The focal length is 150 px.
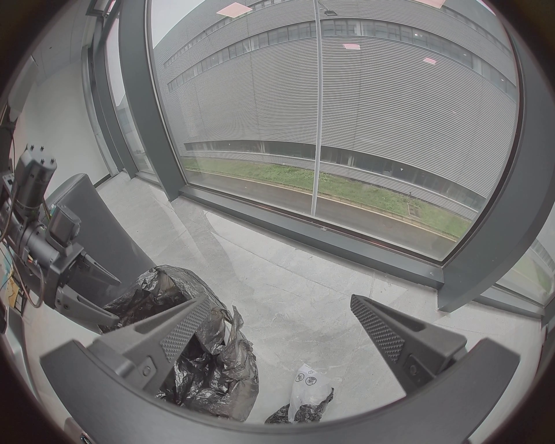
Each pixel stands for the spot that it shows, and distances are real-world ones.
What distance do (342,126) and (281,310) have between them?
513 millimetres

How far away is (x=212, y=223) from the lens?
2.170ft

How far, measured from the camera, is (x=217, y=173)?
70.2 centimetres

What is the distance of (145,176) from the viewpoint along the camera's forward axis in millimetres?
1272

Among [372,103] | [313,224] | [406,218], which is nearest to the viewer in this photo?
[372,103]

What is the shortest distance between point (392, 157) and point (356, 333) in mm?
458

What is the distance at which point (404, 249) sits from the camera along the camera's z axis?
0.409 meters

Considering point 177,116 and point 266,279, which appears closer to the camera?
point 266,279

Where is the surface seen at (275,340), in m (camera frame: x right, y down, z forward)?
(-0.003, 0.301, 0.324)

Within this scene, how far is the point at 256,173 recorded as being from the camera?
0.575 metres

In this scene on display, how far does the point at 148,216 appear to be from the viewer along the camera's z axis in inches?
30.15

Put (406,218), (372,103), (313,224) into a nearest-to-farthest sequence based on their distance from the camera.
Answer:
(372,103) < (406,218) < (313,224)

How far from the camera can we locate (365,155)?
1.111 feet

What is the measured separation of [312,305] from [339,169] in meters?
0.392

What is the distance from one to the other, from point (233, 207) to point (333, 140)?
485 mm

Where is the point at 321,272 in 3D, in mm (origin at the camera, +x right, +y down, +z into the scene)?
(140, 157, 453)

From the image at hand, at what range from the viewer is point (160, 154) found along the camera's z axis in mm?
699

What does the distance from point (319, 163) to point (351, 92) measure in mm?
214

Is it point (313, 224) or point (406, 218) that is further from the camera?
point (313, 224)

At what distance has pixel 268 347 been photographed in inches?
12.32

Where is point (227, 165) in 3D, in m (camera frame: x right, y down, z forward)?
(-0.217, -0.254, 0.628)
